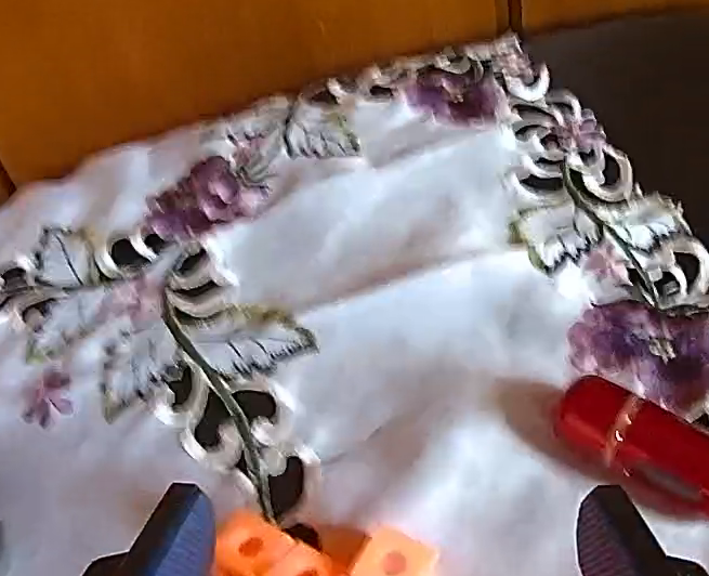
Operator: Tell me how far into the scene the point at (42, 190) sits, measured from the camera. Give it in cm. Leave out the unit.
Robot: 36.7
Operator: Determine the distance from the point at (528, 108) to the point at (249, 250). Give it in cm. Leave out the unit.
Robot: 16.4
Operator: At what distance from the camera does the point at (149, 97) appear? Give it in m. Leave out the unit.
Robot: 0.409
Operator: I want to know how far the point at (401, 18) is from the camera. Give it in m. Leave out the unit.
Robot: 0.425
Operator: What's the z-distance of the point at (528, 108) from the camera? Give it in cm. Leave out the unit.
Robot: 33.5
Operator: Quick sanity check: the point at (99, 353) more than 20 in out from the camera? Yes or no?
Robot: no
